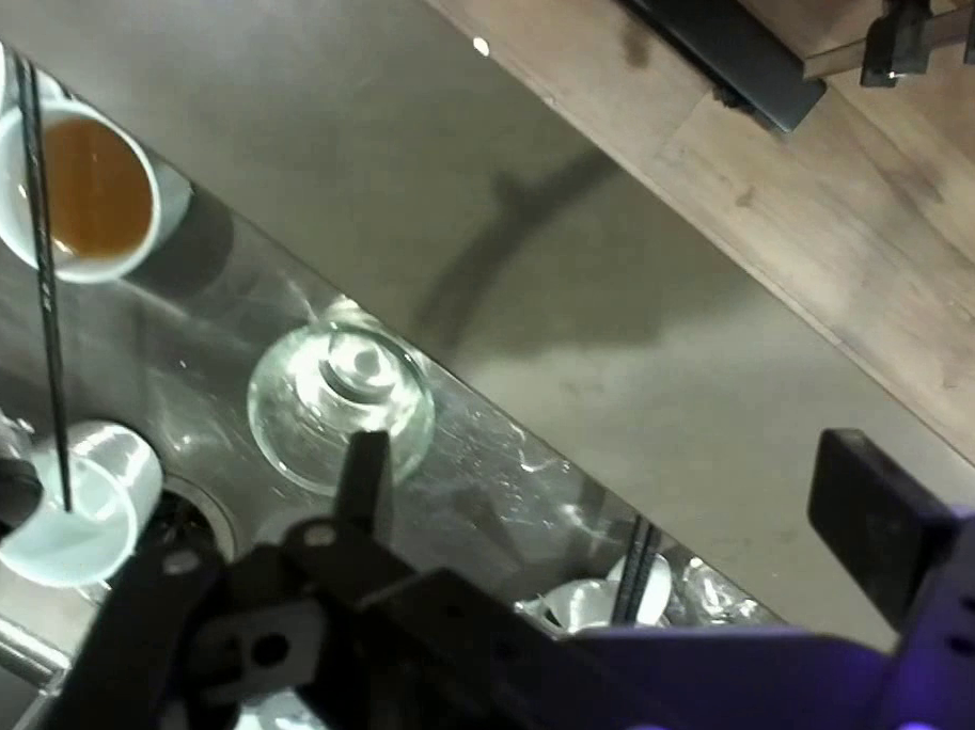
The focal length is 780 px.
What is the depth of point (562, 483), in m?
0.51
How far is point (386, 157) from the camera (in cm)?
26.5
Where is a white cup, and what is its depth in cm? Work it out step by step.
Position in the image: (68, 548)
Endpoints: (52, 586), (116, 424)
Size in pixels = √((116 − 52)² + (586 − 424)²) = 174 px
True size ≈ 10.1 cm
Depth = focal length × true size ÷ size in pixels = 780 × 10.1 ÷ 174 = 45.3 cm
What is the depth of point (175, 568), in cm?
10.8
